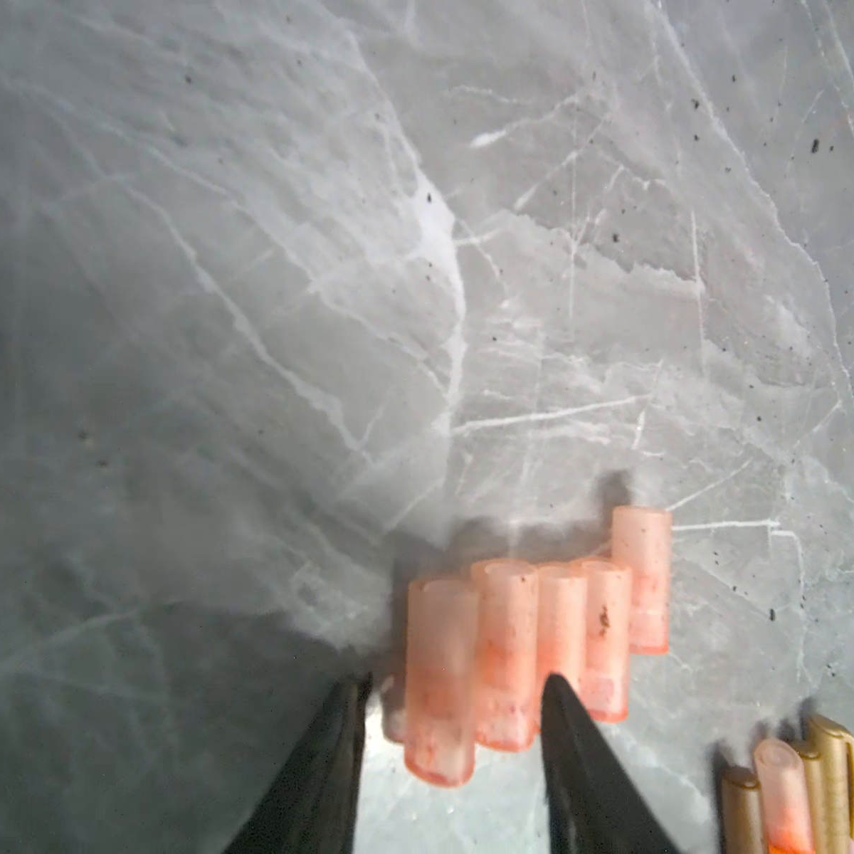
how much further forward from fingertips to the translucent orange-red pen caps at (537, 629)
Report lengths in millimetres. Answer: about 16 mm
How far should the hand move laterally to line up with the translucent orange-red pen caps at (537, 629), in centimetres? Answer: 1.8 cm to the right
